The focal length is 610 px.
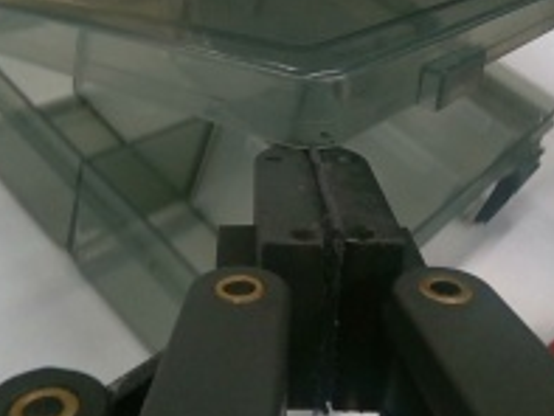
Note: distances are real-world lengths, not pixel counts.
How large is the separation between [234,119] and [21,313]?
0.285 feet

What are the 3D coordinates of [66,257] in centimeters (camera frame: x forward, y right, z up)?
(17.2, -6.0, -1.4)

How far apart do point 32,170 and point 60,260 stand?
2.7 centimetres

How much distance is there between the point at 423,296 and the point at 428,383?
0.011 metres

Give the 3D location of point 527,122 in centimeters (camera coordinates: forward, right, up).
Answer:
(23.2, 9.3, 3.2)

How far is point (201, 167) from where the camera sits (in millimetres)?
187

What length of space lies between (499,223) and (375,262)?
195 mm

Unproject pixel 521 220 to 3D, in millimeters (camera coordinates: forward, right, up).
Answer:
(264, 103, -5)

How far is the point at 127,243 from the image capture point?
135 millimetres

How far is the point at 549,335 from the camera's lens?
0.221m

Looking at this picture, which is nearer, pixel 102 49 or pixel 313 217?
pixel 313 217

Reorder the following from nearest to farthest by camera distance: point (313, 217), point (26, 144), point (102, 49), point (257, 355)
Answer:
point (257, 355) → point (313, 217) → point (102, 49) → point (26, 144)

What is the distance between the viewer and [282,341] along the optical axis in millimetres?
64

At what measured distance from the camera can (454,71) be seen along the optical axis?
13.5 centimetres

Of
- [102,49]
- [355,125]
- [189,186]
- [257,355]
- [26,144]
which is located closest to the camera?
[257,355]

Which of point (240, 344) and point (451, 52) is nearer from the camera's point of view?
point (240, 344)

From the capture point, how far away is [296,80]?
9.8 centimetres

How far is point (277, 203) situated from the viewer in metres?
0.088

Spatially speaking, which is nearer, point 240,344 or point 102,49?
point 240,344

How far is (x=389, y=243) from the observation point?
78 mm

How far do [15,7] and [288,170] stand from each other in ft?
0.319

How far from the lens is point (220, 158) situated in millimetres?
182

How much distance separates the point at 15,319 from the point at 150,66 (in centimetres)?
7.9
